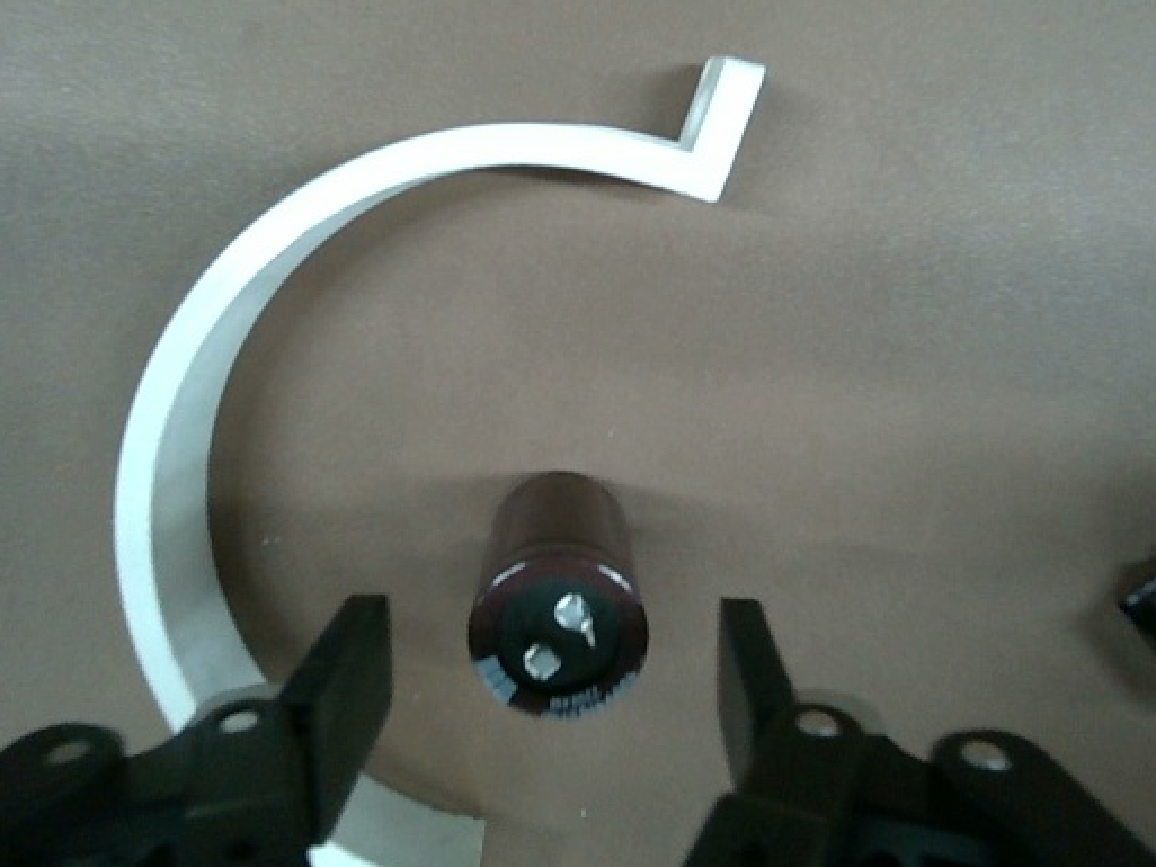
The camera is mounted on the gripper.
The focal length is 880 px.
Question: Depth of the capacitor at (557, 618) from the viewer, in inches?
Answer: 5.5

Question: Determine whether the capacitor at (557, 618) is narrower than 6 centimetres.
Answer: Yes

